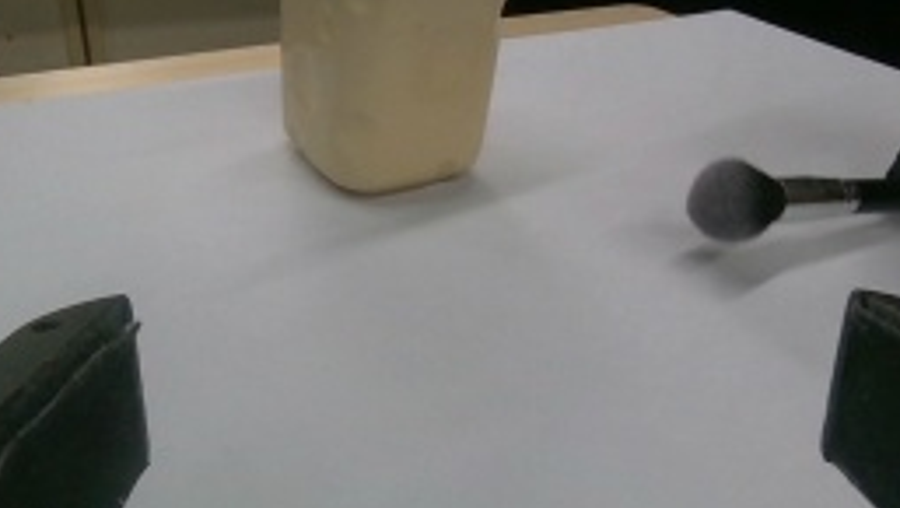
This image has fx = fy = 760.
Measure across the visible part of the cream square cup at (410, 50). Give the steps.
Actual size ~ 9.6 cm
Opposite edges: (281, 50), (495, 50)
Apparent size = 495 - 281 = 214 px
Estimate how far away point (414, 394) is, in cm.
24.6
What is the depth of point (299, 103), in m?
0.349
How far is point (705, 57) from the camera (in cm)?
57.3
